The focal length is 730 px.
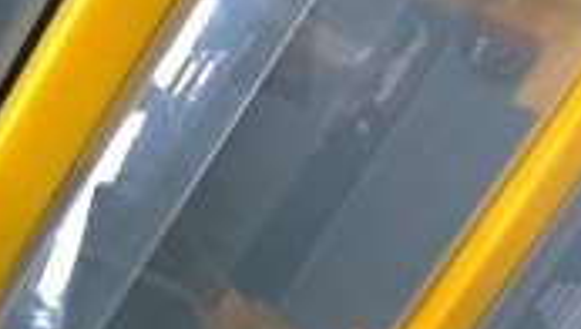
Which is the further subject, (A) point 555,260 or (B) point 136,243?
(A) point 555,260

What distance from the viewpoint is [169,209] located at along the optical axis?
0.107 m

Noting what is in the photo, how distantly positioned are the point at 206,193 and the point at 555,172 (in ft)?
0.245

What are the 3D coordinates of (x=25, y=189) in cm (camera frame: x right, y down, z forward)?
(-3.9, 0.4, 10.4)

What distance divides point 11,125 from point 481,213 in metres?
0.096

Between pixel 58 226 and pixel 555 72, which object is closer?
pixel 58 226

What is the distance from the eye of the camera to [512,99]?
145 mm

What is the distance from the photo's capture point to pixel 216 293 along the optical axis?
130 mm

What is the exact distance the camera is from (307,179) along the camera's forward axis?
130mm

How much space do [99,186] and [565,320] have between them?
104 mm

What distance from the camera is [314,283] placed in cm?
13.9

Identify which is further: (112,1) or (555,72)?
(555,72)

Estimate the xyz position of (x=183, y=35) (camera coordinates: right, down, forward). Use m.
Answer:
(-0.016, -0.019, 0.105)

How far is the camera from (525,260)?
0.155 meters

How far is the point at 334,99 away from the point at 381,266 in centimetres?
3.8

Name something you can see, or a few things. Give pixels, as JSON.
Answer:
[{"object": "clear drawer", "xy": [327, 162]}]

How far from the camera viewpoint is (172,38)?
0.105 metres

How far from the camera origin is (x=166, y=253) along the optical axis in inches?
4.78
